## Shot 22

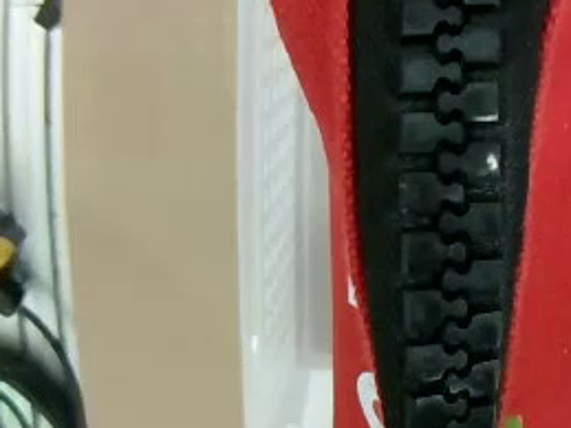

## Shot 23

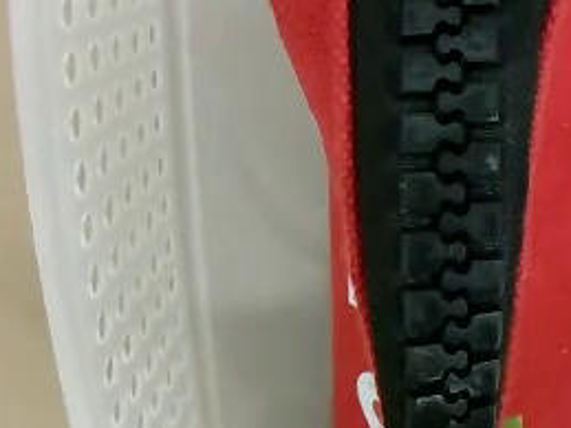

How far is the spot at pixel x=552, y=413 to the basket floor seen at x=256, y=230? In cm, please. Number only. 11.4
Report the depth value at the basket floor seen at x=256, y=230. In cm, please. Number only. 23.7
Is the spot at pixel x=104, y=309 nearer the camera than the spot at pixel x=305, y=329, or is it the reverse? spot at pixel x=104, y=309
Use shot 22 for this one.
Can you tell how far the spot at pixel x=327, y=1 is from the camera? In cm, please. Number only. 10.3
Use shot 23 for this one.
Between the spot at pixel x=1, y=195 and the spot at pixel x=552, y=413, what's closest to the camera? spot at pixel x=552, y=413
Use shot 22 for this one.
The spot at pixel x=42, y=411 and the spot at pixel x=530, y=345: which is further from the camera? spot at pixel x=42, y=411
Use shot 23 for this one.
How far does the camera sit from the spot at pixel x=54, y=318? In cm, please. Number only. 16.9
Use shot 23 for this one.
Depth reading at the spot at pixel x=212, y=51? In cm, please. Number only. 22.1
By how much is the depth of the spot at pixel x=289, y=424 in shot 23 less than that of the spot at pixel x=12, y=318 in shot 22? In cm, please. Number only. 26.2
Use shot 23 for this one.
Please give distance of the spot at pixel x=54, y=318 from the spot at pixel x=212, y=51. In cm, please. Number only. 9.0
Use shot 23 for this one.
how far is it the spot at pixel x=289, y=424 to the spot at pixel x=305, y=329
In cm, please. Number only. 3.6
